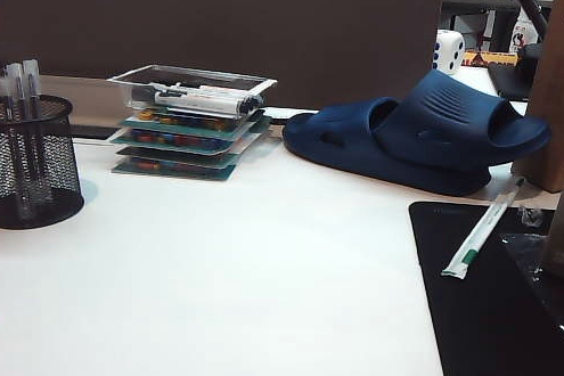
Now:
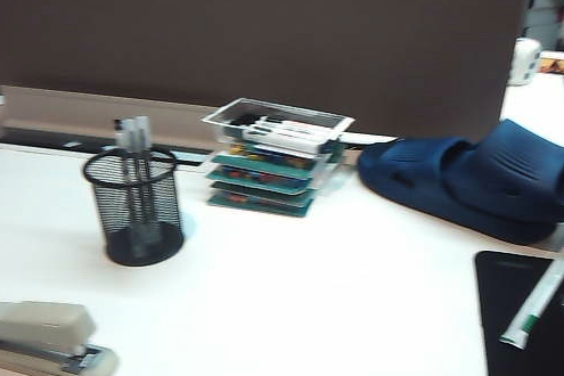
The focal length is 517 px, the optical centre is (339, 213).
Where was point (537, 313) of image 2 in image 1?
[477, 248]
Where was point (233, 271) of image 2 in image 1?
[141, 230]
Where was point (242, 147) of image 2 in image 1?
[153, 111]
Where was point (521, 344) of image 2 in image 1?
[462, 275]
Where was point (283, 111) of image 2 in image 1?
[199, 76]
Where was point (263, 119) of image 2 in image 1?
[178, 84]
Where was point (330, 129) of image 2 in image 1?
[252, 90]
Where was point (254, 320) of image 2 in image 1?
[164, 273]
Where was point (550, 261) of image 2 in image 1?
[487, 207]
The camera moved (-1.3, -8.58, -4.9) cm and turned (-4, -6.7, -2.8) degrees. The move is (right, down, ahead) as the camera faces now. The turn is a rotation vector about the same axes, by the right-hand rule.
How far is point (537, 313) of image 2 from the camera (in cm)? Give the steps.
In image 1: (477, 248)
Lens distortion: small
Corrected for the turn = (477, 248) rotated by (4, 6.7, 2.8) degrees = (543, 221)
Disparity in y = 221 - 313 = -92 px
Pixels from centre = 221 - 213 = 8 px
Depth = (focal length · move down - pixels from centre · move ahead) / disparity = (517 · (-8.58) - 8 · (-4.9)) / (-92) = (-4435.86 - (-39.2)) / (-92) = -4396.66 / (-92) = 47.8 cm
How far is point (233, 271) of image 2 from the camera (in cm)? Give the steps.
In image 1: (141, 230)
Lens distortion: small
Corrected for the turn = (141, 230) rotated by (4, 6.7, 2.8) degrees = (208, 186)
Disparity in y = 186 - 271 = -85 px
Pixels from centre = 186 - 213 = -27 px
Depth = (focal length · move down - pixels from centre · move ahead) / disparity = (517 · (-8.58) - (-27) · (-4.9)) / (-85) = (-4435.86 - 132.3) / (-85) = -4568.16 / (-85) = 53.7 cm
